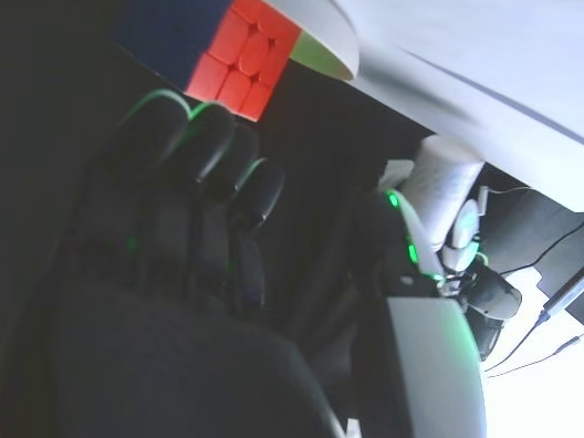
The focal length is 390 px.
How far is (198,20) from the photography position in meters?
0.238

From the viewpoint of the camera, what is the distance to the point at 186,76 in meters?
0.242

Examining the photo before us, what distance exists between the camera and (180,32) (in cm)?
24.5

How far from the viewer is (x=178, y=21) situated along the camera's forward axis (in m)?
0.245

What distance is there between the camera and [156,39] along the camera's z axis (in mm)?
254
